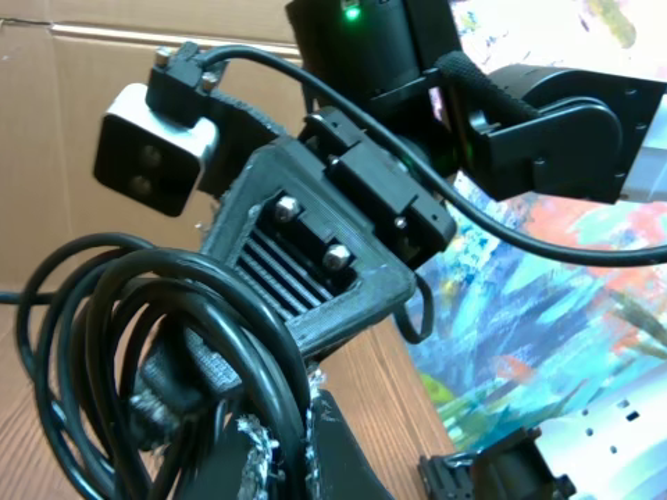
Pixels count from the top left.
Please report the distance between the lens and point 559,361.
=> 106.4 cm
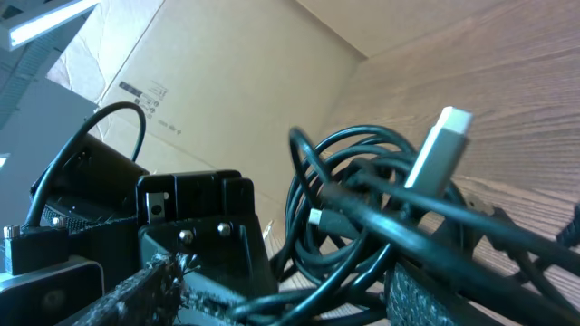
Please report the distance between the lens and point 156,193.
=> 16.9 cm
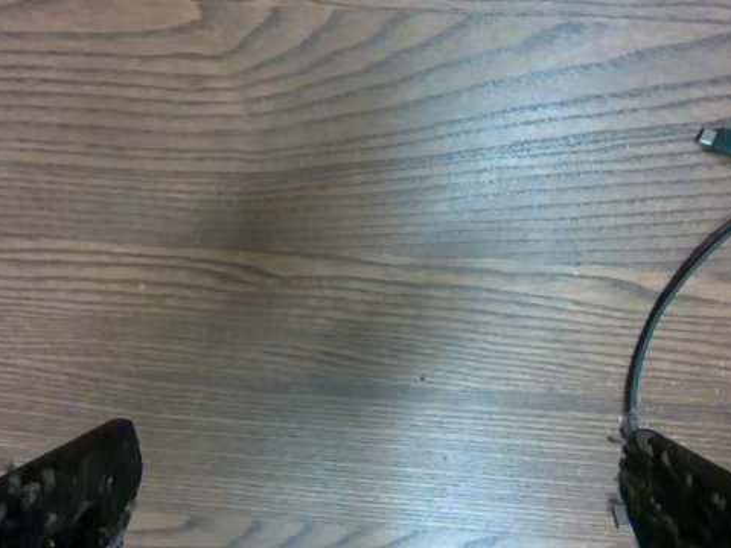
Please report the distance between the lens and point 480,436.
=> 27.7 cm
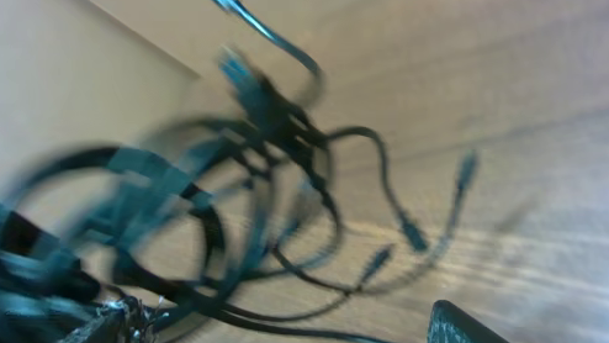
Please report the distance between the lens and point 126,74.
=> 100.6 cm
